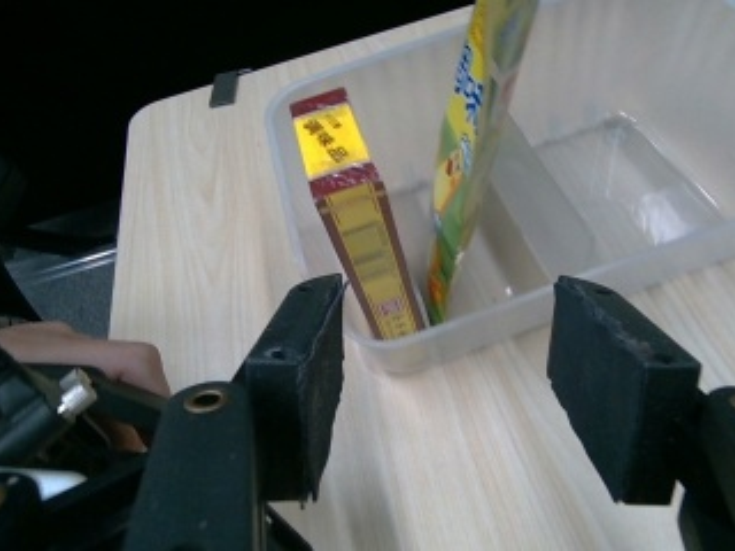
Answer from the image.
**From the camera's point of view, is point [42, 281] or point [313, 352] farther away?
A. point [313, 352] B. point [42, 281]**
B. point [42, 281]

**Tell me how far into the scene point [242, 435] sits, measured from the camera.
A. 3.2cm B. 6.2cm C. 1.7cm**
B. 6.2cm

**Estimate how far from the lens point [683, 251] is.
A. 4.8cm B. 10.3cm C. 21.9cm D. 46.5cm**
C. 21.9cm

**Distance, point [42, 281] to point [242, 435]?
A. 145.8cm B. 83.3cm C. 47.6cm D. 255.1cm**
A. 145.8cm

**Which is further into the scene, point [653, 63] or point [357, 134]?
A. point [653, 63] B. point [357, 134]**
A. point [653, 63]

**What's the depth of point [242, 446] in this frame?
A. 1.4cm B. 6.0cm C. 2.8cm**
B. 6.0cm

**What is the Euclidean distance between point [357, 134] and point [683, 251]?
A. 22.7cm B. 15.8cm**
B. 15.8cm

